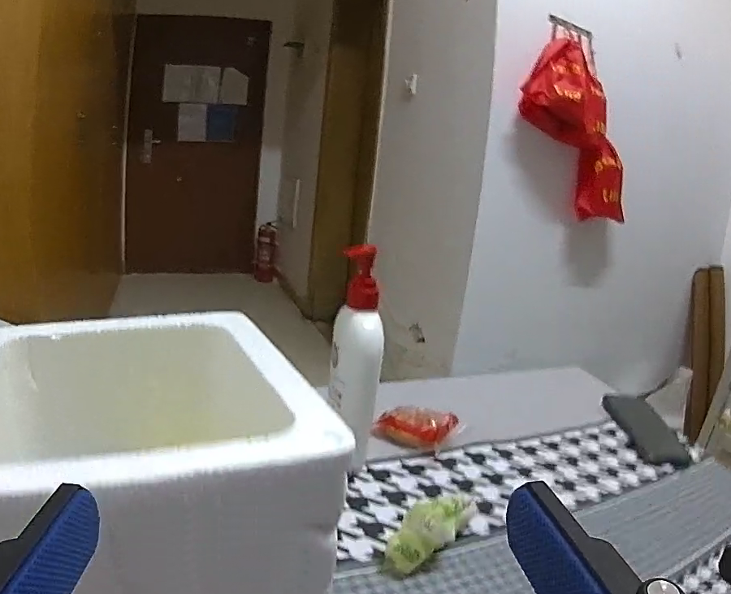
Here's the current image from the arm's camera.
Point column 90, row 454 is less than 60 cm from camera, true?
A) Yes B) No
A) Yes
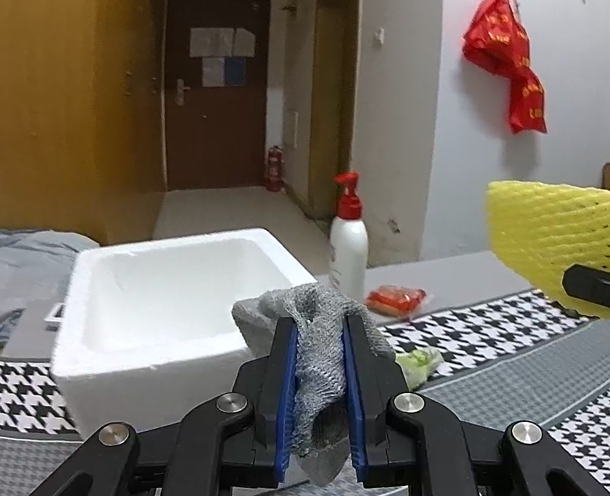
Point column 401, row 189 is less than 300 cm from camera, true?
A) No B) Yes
B) Yes
